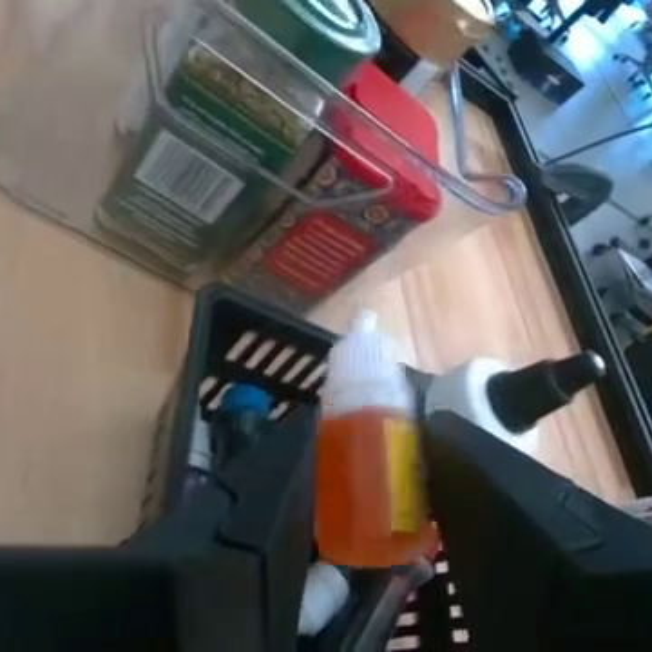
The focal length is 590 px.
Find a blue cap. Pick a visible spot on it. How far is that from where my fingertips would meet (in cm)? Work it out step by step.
Where the fingertips would meet: pixel (385, 429), depth: about 10.9 cm
Blue cap: pixel (247, 399), depth: about 18.1 cm
Ahead = object depth - fingertip depth = 18.1 - 10.9 = 7.2 cm
Right of the fingertips: about -3.5 cm
Down from the fingertips: about 0.3 cm
Total distance = sqrt(ahead^2 + right^2 + down^2) = sqrt(7.2^2 + (-3.5)^2 + 0.3^2) = 8.0 cm
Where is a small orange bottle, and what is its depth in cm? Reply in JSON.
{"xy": [375, 531], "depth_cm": 9.4}
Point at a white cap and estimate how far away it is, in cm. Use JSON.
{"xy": [366, 383], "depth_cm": 10.8}
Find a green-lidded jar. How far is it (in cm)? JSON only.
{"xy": [326, 29], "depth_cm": 15.3}
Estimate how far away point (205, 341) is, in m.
0.15
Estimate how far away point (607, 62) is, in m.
4.55
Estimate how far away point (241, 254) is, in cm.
21.5
